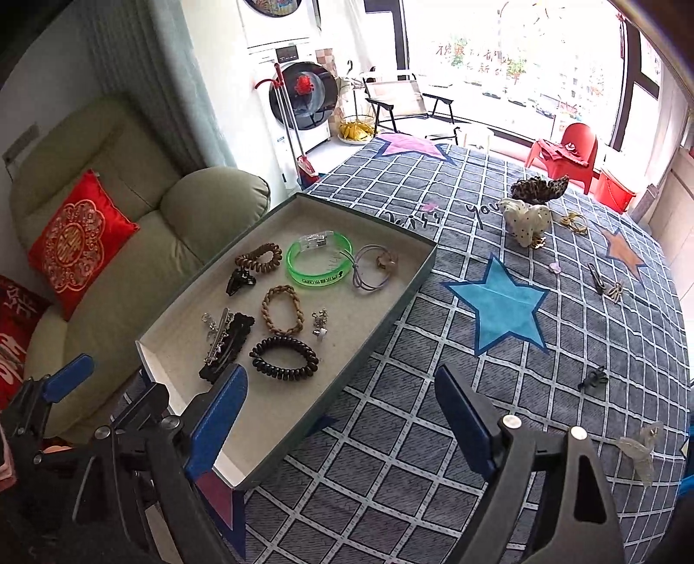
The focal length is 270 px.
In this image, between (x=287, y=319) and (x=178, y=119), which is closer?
(x=287, y=319)

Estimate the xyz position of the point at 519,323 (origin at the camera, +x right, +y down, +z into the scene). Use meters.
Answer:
(0.187, 0.028, 0.230)

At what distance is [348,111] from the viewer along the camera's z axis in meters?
1.774

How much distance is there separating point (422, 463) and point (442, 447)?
21mm

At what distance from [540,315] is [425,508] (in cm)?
22.3

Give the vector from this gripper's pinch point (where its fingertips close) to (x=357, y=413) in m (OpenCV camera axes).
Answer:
(0.014, 0.061, 0.078)

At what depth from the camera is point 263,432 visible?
0.670 ft

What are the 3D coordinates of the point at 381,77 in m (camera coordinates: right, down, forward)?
(0.273, -1.423, 1.289)

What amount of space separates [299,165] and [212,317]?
1210 millimetres

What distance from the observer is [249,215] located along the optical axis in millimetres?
550

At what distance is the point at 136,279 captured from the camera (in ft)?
1.632

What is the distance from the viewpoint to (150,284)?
48.7 centimetres

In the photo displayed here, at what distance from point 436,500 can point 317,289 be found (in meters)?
0.236

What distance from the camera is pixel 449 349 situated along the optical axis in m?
0.230

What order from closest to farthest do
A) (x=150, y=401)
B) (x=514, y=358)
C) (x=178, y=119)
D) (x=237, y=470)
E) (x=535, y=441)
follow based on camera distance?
(x=535, y=441) → (x=150, y=401) → (x=237, y=470) → (x=514, y=358) → (x=178, y=119)

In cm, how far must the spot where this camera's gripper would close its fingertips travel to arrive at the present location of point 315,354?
10.9

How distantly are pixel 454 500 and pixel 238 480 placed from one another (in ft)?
0.572

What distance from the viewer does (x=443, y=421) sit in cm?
19.2

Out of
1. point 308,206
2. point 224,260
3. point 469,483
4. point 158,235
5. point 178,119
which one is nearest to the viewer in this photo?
point 469,483

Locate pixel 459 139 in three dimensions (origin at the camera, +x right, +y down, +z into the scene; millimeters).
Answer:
(751, -982, 1329)

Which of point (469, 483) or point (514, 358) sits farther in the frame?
point (514, 358)

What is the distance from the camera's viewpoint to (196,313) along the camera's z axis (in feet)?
0.943

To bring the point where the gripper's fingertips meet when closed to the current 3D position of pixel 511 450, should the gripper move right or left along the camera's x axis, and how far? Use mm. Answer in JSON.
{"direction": "right", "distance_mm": 46}

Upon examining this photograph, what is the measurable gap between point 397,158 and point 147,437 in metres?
0.537

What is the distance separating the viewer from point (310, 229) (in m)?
0.344

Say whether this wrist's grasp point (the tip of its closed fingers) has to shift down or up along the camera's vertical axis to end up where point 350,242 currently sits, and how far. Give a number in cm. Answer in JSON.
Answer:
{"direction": "up", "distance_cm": 10.1}

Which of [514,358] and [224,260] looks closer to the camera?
[514,358]
